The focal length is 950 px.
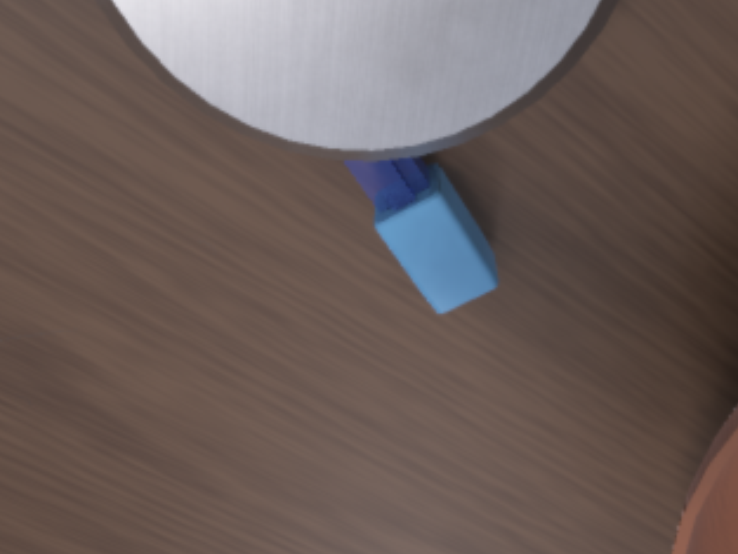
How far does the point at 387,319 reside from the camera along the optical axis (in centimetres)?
21.7

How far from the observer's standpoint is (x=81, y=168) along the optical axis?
19.7 centimetres

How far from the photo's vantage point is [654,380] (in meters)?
0.23

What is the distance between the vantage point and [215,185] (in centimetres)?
19.9

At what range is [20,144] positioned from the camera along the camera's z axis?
0.20 m

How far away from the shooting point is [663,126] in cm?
18.9

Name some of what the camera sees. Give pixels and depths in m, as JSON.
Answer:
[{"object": "plug", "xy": [427, 229], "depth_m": 0.187}]

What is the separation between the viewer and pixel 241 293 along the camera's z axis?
0.702ft
